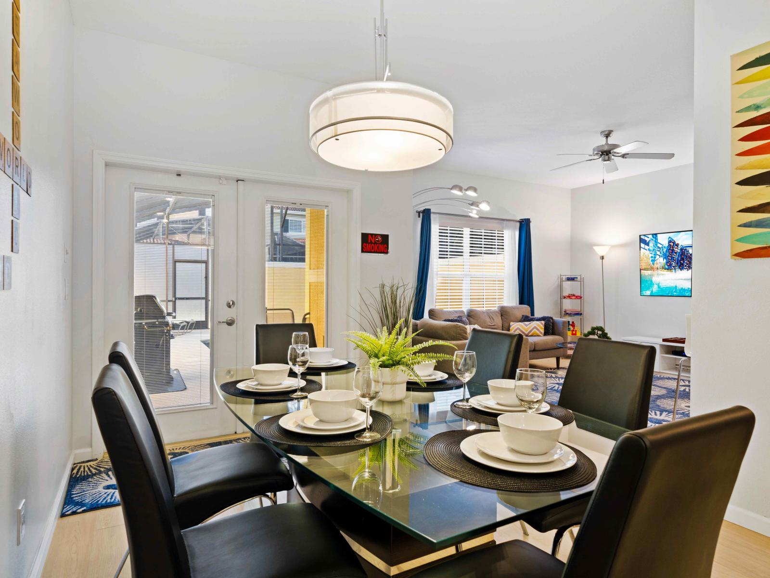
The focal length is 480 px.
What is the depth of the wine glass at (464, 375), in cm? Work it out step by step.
Endpoints: (464, 350), (464, 407)
Real size ≈ 19.9 cm
Apparent size = 407 - 350 = 57 px
Distance = focal length × real size / apparent size = 480 × 19.9 / 57 = 167.6 cm
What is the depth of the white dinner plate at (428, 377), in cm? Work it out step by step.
Endpoints: (407, 381), (447, 374)
Real size ≈ 18.5 cm
Apparent size = √((447 - 407)² + (381 - 374)²) = 41 px
Distance = focal length × real size / apparent size = 480 × 18.5 / 41 = 216.6 cm
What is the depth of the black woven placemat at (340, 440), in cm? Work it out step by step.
Endpoints: (256, 433), (393, 427)
Real size ≈ 38.9 cm
Apparent size = √((393 - 256)² + (433 - 427)²) = 137 px
Distance = focal length × real size / apparent size = 480 × 38.9 / 137 = 136.3 cm
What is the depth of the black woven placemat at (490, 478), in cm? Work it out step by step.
Endpoints: (424, 445), (593, 480)
Real size ≈ 39.6 cm
Apparent size = √((593 - 424)² + (480 - 445)²) = 173 px
Distance = focal length × real size / apparent size = 480 × 39.6 / 173 = 109.9 cm
